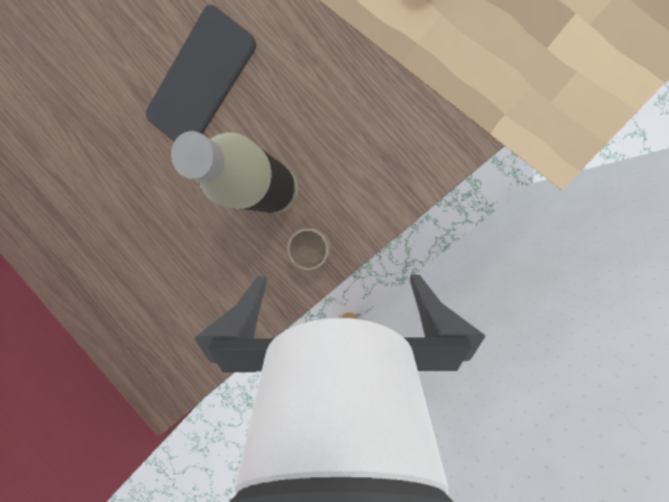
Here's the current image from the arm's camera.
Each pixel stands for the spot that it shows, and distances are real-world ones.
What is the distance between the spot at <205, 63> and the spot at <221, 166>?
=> 22.0 cm.
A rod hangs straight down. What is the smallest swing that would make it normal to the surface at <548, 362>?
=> 90°.
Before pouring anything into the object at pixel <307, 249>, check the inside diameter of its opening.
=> 4.2 cm.
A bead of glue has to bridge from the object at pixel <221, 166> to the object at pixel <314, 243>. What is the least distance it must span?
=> 3.4 cm.
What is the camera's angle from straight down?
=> 9°.
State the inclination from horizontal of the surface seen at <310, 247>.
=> 0°.
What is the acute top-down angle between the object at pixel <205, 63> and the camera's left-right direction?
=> 52°.
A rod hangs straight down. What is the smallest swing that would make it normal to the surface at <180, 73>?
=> 0°.
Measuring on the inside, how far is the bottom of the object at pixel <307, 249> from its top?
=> 2.8 cm.
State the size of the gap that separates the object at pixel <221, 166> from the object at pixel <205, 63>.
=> 8.5 cm.
